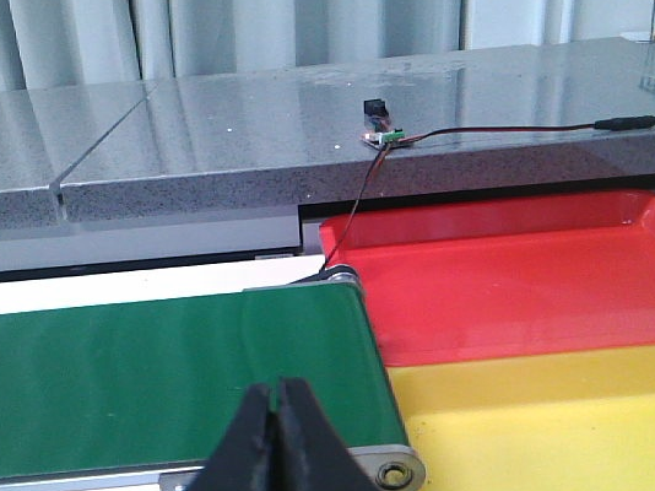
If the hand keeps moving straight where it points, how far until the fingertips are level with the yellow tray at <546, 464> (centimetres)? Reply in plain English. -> Counting only the direction the gripper points, the yellow tray at <546, 464> is ahead of the jaw tips by 17.6 centimetres.
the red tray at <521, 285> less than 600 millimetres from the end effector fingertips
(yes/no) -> Yes
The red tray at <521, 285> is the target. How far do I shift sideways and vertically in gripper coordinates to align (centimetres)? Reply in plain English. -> The in-plane displacement from the gripper axis to the red tray at <521, 285> amounts to 20.5 centimetres right and 12.6 centimetres down.
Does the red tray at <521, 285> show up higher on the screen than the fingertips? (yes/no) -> Yes.
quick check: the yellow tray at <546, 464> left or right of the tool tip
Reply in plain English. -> The lateral correction needed for the yellow tray at <546, 464> is to the right.
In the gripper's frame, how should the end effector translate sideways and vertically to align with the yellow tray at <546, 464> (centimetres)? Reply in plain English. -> Aligning the claw with the yellow tray at <546, 464> in the end effector's frame takes 14.5 centimetres right and 14.8 centimetres down.
